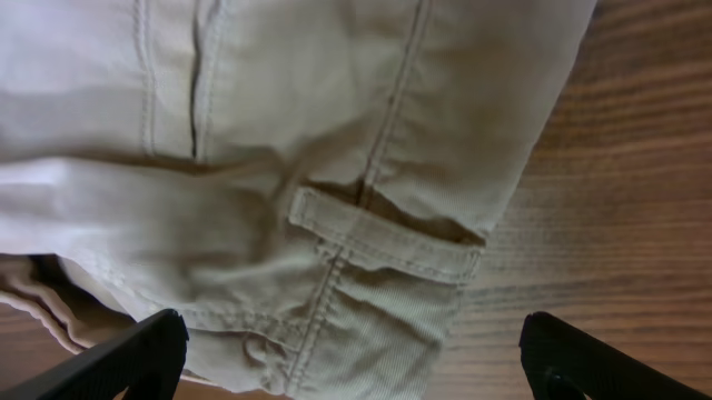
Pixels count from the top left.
| TCP vertical move in camera frame for the beige cloth seen at (265, 149) | up |
| end effector to the beige cloth seen at (265, 149) axial (cm) | 2.8 |
| the beige cloth seen at (265, 149) lateral displacement (cm; positive means right) | -2.5 |
